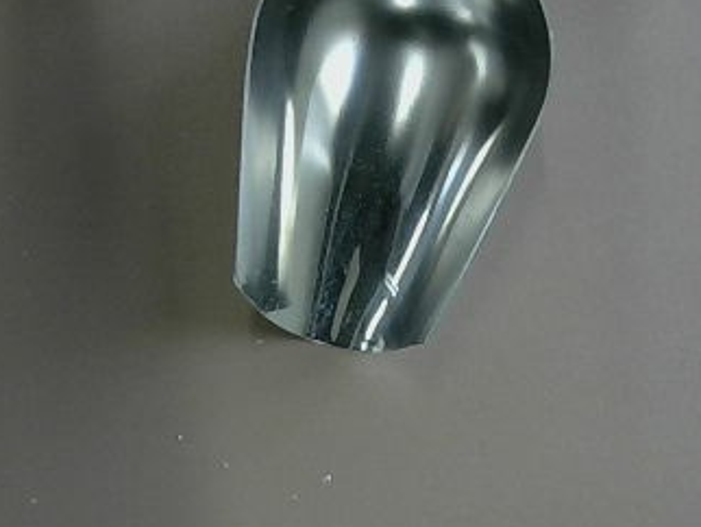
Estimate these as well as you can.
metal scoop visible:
Yes.
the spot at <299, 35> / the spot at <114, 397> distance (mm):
140
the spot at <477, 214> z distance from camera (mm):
337
